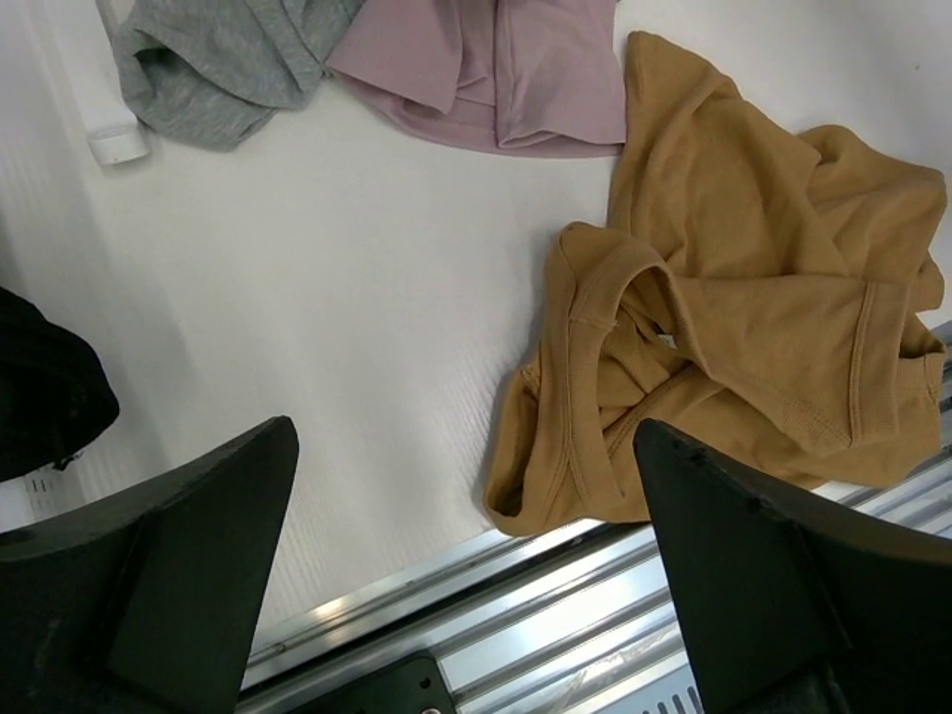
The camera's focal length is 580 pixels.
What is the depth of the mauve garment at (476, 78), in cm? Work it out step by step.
Physical size ~ 18.9 cm
Endpoints: (341, 78), (622, 78)
Size in pixels = 622 - 341 = 281 px
Distance = focal length * physical size / size in pixels = 580 * 18.9 / 281 = 39.0 cm
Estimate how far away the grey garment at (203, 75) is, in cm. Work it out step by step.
Physical size ~ 11.5 cm
Endpoints: (119, 75), (323, 75)
Size in pixels = 323 - 119 = 204 px
Distance = focal length * physical size / size in pixels = 580 * 11.5 / 204 = 32.7 cm
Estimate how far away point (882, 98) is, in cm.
43.5
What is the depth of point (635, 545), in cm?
36.9
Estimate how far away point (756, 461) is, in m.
0.380
